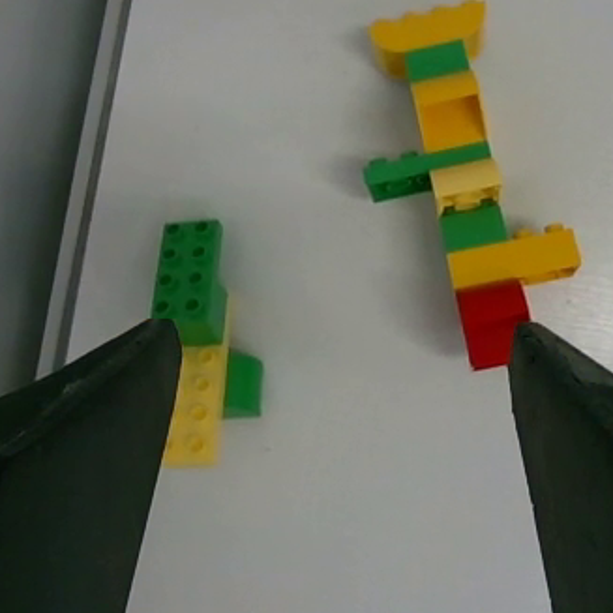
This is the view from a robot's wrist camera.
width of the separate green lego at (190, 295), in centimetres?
3.4 centimeters.
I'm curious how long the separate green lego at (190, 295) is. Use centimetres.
6.7 centimeters.
